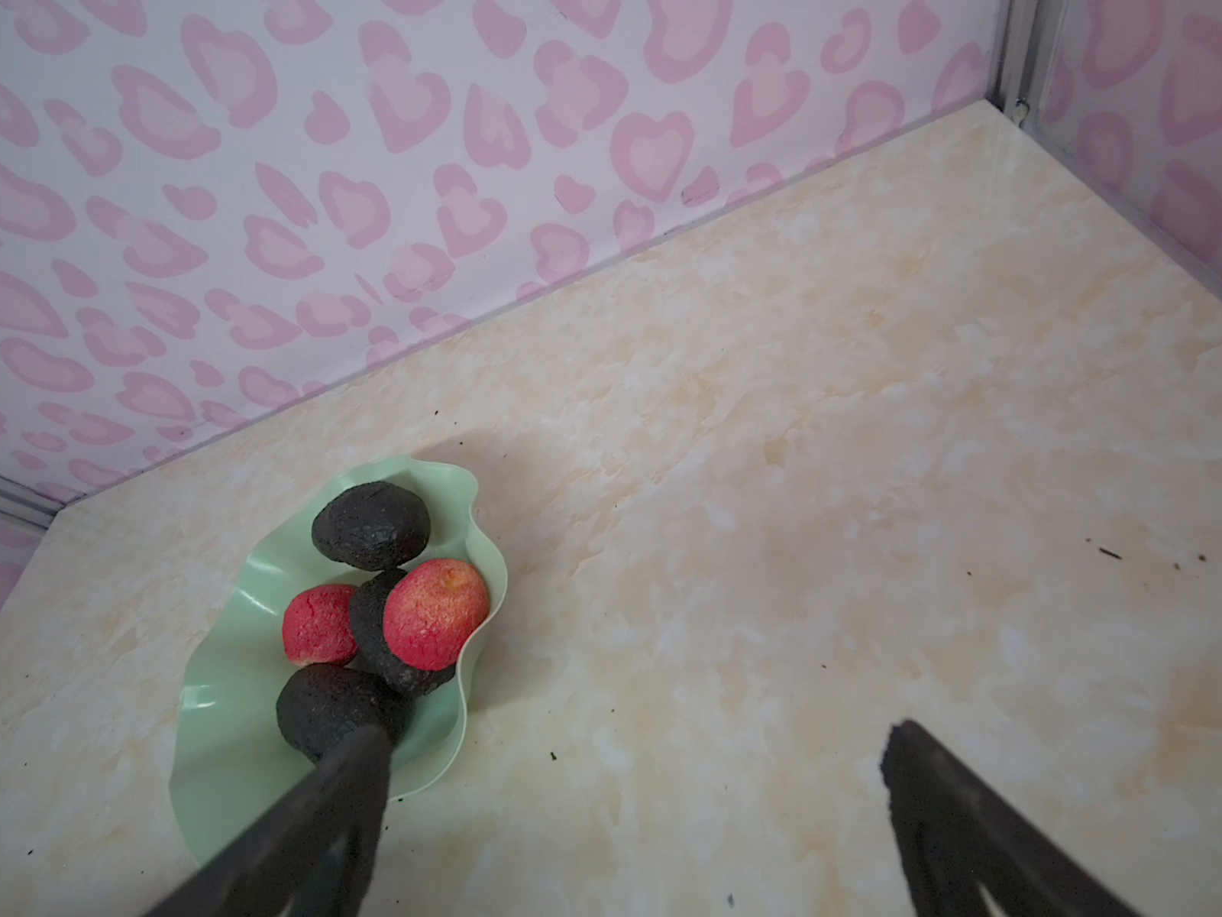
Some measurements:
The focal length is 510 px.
If the camera turned toward the dark avocado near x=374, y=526 and badly overshot, from which edge of the view would the dark avocado leave, right or left? -> right
Which way should the dark avocado slide to reach the farther side edge of the photo, right or left? -> right
